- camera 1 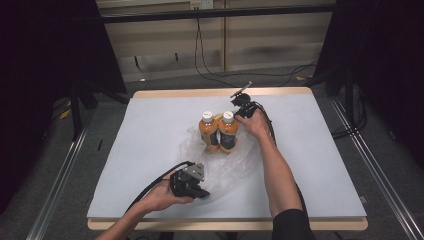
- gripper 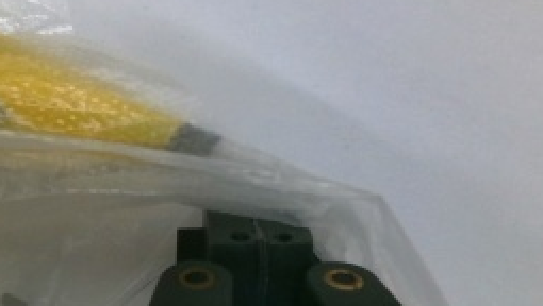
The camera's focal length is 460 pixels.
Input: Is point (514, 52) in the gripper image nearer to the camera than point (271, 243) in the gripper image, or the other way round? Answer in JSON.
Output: {"result": "point (271, 243) in the gripper image"}
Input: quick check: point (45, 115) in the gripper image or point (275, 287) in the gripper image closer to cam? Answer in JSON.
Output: {"result": "point (275, 287) in the gripper image"}
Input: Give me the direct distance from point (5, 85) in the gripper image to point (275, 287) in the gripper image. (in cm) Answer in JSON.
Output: {"result_cm": 9.8}
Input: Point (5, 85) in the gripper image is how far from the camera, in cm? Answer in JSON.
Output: {"result_cm": 12.5}
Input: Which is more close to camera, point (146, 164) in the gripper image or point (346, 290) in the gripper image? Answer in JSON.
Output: {"result": "point (346, 290) in the gripper image"}
